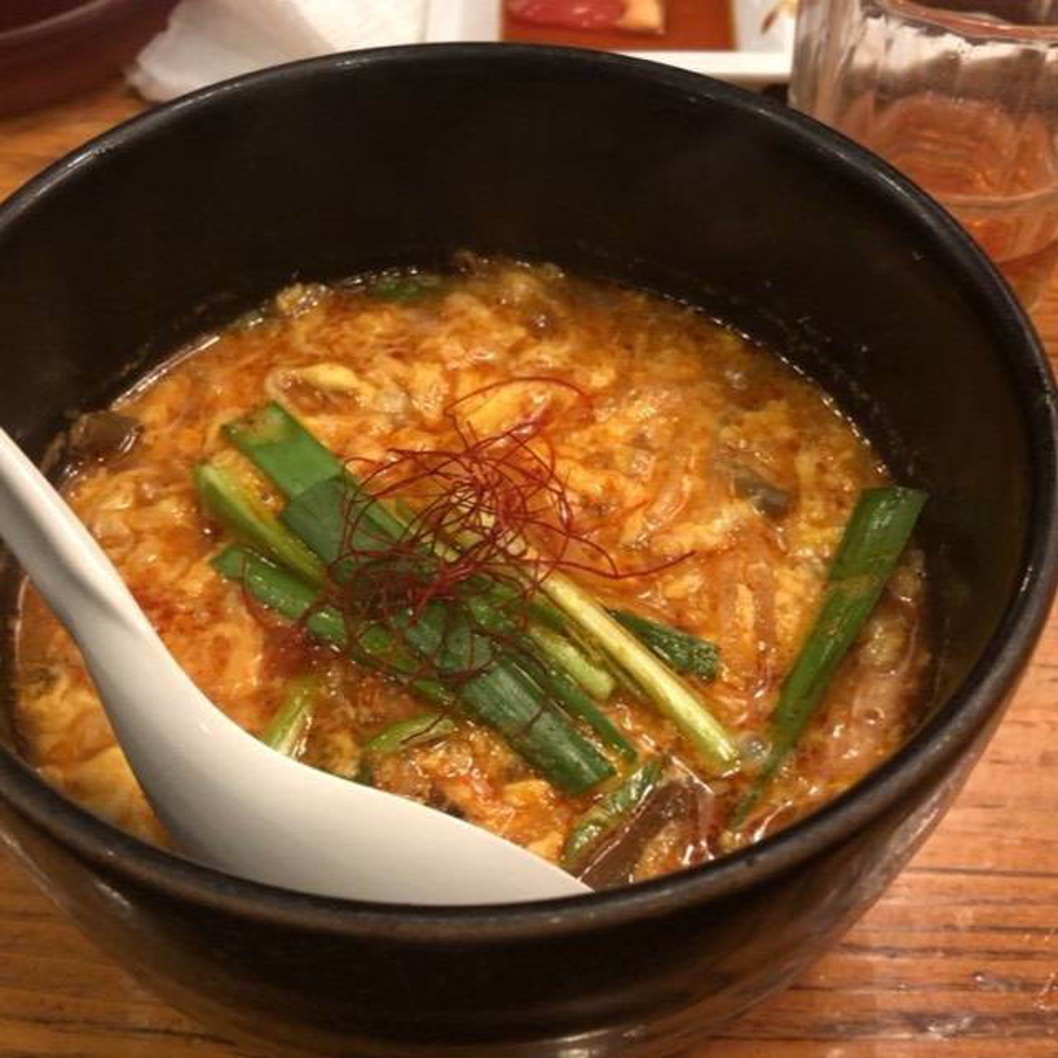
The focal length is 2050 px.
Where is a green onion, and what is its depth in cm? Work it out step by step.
Pixel: (837, 619)
Endpoints: (738, 827), (900, 490)
Span in pixels = sqrt((900 - 738)**2 + (827 - 490)**2) = 374 px
Real span ~ 5.6 cm
Distance from the camera = focal length * real span / span in pixels = 2050 * 5.6 / 374 = 30.7 cm
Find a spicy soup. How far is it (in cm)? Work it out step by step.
Pixel: (493, 562)
Endpoints: (70, 496), (923, 622)
Span in pixels = sqrt((923 - 70)**2 + (622 - 496)**2) = 862 px
Real span ~ 13.1 cm
Distance from the camera = focal length * real span / span in pixels = 2050 * 13.1 / 862 = 31.2 cm
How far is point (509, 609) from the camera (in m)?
0.301
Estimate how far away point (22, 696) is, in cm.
30.7
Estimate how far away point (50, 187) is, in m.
0.300
